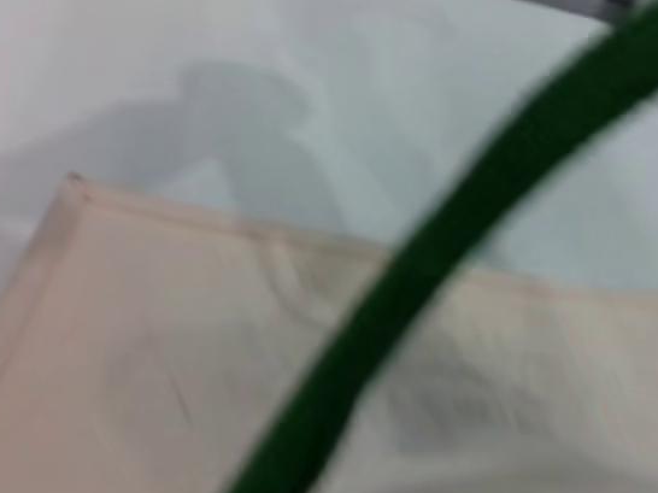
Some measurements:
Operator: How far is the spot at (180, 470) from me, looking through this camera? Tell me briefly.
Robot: From the lens, the spot at (180, 470) is about 10.7 inches away.
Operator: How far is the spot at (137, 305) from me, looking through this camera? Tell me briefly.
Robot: From the lens, the spot at (137, 305) is about 12.5 inches away.
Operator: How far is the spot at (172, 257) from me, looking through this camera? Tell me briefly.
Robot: From the lens, the spot at (172, 257) is about 13.3 inches away.
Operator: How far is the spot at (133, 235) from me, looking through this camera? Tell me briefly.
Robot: From the lens, the spot at (133, 235) is about 13.5 inches away.
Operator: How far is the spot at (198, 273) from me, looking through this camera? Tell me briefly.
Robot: From the lens, the spot at (198, 273) is about 13.2 inches away.
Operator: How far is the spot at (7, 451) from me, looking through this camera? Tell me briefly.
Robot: From the lens, the spot at (7, 451) is about 10.3 inches away.
